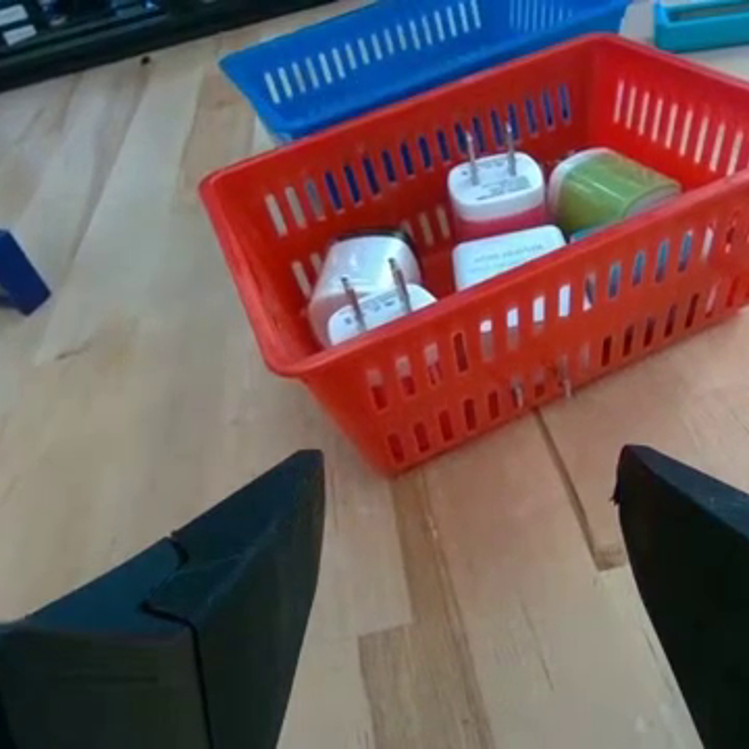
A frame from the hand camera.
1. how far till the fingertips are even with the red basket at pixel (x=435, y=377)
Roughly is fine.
0.06 metres
